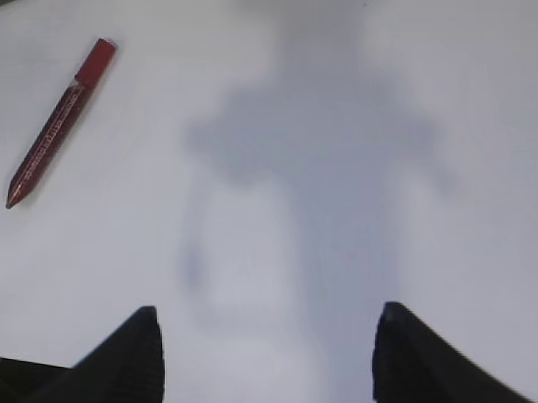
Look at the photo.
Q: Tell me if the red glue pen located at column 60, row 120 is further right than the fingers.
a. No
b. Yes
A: a
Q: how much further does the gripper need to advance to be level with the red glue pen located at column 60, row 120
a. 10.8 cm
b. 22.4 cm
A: b
